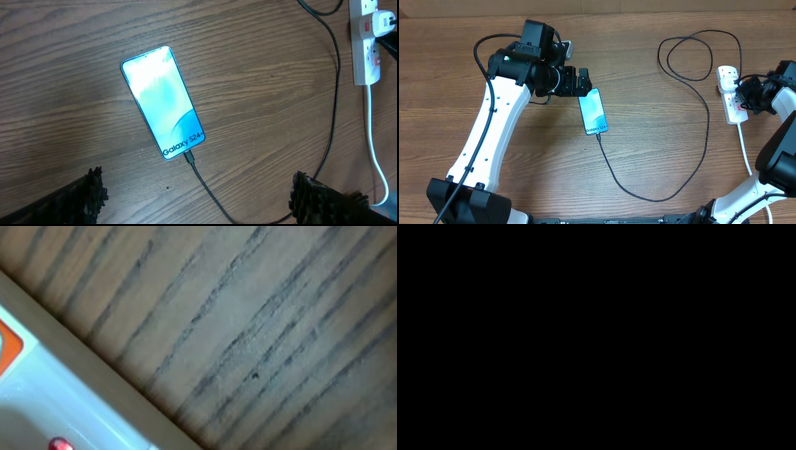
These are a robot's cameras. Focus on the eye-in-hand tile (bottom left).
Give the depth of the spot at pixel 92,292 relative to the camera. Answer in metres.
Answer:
0.122 m
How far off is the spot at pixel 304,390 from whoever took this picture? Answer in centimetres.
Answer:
10.9 cm
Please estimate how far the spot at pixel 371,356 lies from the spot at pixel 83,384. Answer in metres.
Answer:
0.061 m
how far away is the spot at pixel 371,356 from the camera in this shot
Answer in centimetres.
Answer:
10.5 cm
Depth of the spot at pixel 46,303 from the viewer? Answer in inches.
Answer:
4.9 in
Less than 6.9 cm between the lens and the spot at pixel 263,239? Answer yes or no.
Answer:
No
